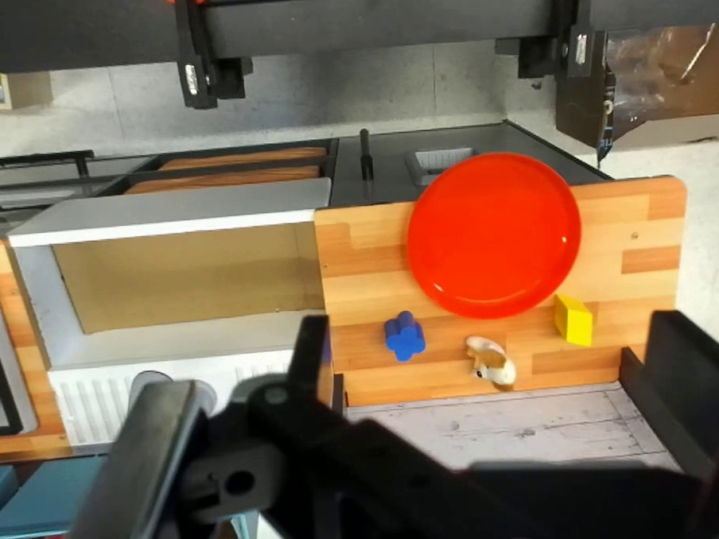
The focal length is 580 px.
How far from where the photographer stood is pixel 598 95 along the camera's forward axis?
808 millimetres

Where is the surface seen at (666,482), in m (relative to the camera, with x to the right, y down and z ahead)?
(0.049, 0.034, 0.091)

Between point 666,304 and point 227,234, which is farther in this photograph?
point 227,234

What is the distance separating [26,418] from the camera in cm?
72.8

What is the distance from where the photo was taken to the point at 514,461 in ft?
1.872

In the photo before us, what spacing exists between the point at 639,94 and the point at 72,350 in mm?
1015

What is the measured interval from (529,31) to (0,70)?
403 millimetres

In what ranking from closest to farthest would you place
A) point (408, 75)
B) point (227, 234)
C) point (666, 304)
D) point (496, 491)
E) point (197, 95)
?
point (496, 491), point (197, 95), point (666, 304), point (227, 234), point (408, 75)

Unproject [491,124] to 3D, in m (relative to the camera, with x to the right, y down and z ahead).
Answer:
(0.263, -0.290, 1.152)

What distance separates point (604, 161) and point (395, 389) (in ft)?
2.405

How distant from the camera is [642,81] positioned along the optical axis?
104.6 centimetres

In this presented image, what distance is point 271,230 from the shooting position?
2.395ft

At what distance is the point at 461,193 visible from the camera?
0.606 meters

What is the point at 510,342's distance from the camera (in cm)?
66.2

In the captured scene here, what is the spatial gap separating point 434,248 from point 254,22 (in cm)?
29.1

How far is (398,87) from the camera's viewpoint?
114.4 cm

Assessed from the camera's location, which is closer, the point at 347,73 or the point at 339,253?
the point at 339,253

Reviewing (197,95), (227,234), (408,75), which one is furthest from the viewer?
(408,75)

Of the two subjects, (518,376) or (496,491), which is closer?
(496,491)

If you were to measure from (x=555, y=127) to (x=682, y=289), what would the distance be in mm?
464

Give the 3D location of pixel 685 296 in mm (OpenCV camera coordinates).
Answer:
(718, 60, 1245)

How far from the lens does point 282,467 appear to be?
0.111 m

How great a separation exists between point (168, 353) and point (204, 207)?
0.601ft
